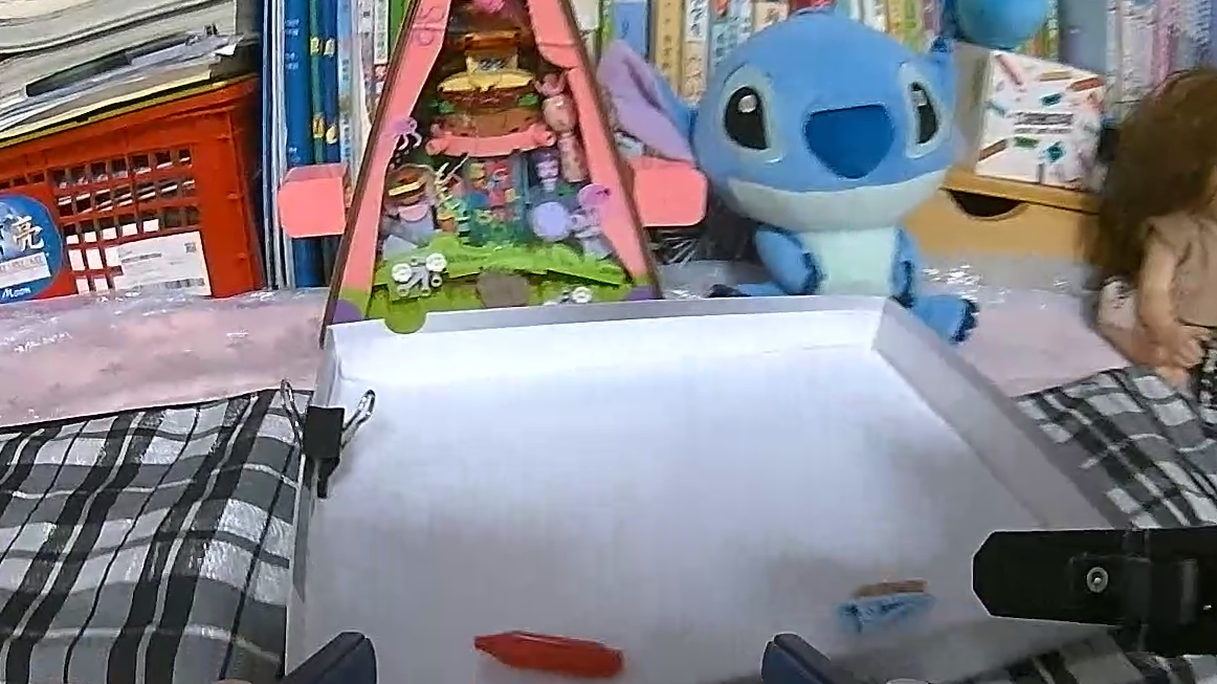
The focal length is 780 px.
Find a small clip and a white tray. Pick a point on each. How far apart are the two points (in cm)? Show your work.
Small clip: pixel (549, 654), depth ≈ 23.5 cm
White tray: pixel (633, 343), depth ≈ 38.6 cm
Offset across the image ≈ 12.3 cm
Depth offset = 38.6 - 23.5 = 15.1 cm
Distance = sqrt(offset across the image^2 + depth offset^2) = sqrt(12.3^2 + 15.1^2) = 19.5 cm
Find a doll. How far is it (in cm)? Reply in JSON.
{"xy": [1198, 217], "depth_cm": 40.9}
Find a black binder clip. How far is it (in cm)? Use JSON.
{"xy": [326, 437], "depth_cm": 28.3}
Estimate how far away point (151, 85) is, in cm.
35.3
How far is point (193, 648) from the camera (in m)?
0.222
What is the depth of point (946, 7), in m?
0.470
